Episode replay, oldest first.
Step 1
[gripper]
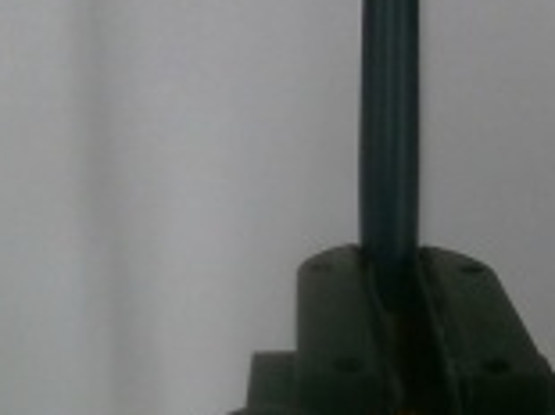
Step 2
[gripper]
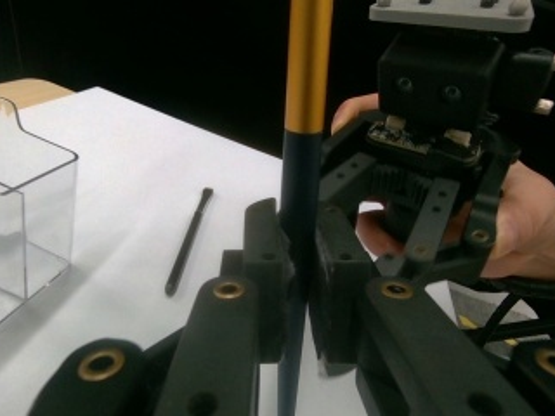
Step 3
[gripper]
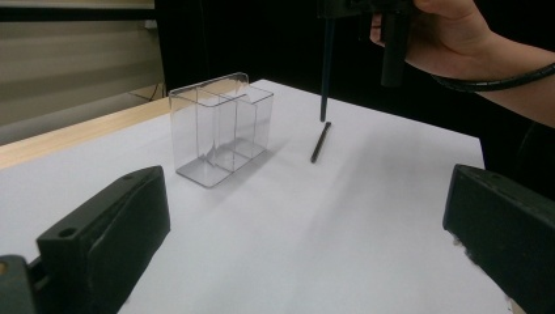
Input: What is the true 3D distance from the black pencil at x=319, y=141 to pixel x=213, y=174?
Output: 19.5 centimeters
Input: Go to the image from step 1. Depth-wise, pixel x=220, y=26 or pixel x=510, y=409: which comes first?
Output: pixel x=510, y=409
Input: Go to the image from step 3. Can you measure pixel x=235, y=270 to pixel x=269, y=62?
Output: 108.4 centimeters
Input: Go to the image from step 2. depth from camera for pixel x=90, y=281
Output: 24.5 centimeters
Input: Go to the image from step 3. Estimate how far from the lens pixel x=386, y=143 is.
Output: 48.9 centimeters
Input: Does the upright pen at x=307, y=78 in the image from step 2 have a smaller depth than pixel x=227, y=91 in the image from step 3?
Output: yep
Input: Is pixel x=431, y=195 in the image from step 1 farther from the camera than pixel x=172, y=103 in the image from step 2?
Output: nope
